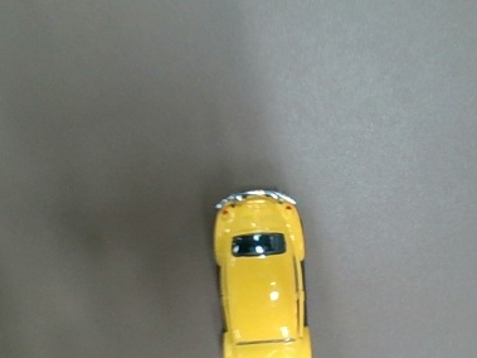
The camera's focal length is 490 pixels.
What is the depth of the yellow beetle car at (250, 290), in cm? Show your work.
True size: about 4.1 cm
Edges: (221, 293), (304, 287)
Size in the image = sqrt((304 - 221)^2 + (293 - 287)^2) = 83 px
Depth = focal length * true size / size in the image = 490 * 4.1 / 83 = 24.2 cm
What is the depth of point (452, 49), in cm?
24.7
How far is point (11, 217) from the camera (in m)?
0.267
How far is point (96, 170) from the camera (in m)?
0.262
